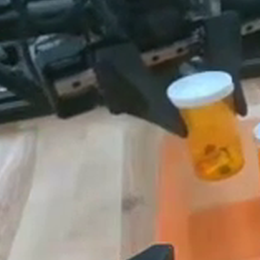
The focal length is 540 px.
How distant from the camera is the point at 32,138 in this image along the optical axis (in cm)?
68.1

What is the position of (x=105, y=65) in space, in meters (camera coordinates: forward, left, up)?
(0.391, 0.015, 0.044)

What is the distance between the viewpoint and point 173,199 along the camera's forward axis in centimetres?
39.2

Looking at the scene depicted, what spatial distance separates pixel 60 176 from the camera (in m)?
0.56

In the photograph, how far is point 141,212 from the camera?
46.0cm

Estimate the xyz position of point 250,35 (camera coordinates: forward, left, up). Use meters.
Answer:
(0.427, -0.097, 0.076)

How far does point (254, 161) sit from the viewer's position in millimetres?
417

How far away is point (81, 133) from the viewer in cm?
66.6

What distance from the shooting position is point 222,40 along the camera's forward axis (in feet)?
1.30

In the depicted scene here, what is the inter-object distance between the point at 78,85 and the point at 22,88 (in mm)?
351

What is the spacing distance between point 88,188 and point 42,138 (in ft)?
0.55

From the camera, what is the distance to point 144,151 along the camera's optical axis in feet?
1.90

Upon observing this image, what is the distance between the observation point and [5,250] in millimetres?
454

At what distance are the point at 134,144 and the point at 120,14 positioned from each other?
23.1 centimetres

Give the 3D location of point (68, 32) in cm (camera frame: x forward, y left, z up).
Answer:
(43.1, 4.2, 7.2)
